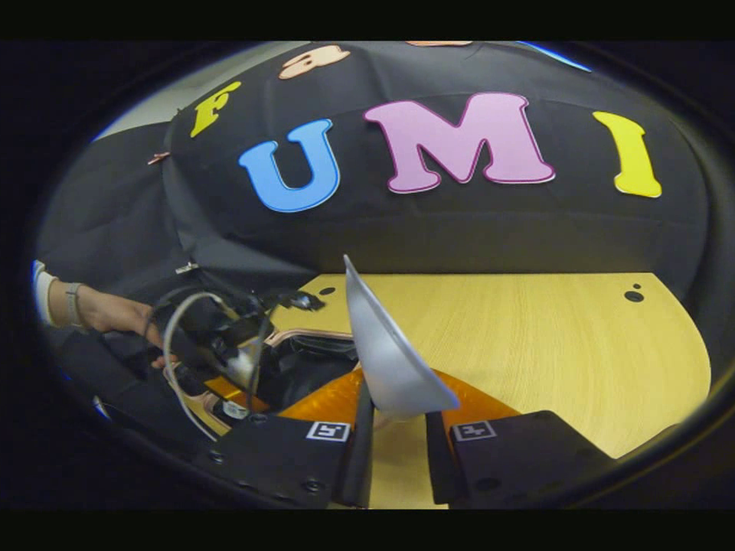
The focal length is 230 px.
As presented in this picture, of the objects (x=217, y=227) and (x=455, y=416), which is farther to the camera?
(x=217, y=227)

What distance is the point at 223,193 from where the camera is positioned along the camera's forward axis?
67.9cm

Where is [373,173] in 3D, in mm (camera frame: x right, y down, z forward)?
(7, -282, 508)

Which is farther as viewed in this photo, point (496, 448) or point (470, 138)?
point (470, 138)

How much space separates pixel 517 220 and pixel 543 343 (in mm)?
320

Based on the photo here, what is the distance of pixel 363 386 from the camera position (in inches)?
4.52

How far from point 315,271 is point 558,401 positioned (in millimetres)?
812

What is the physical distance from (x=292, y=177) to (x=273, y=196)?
108 mm

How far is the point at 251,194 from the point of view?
2.171 ft

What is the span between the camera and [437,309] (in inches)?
20.08

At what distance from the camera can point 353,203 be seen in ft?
1.918

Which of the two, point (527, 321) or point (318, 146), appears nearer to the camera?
point (527, 321)

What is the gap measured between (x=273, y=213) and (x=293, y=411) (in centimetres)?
73.3

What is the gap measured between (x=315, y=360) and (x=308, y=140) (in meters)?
0.602

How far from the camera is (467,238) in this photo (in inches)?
20.94

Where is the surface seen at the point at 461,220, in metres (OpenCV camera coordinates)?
(0.218, -0.154, 0.505)

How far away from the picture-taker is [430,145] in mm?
413

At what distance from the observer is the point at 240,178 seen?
0.624 meters

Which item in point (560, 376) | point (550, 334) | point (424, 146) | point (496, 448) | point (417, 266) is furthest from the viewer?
point (417, 266)

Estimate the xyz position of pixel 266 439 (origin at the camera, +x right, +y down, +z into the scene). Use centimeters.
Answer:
(-3.9, 6.4, 5.4)

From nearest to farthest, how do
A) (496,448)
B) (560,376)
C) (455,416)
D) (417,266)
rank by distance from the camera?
(496,448) → (455,416) → (560,376) → (417,266)

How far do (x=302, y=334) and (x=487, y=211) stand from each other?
20.02 inches

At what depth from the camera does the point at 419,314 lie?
20.24 inches
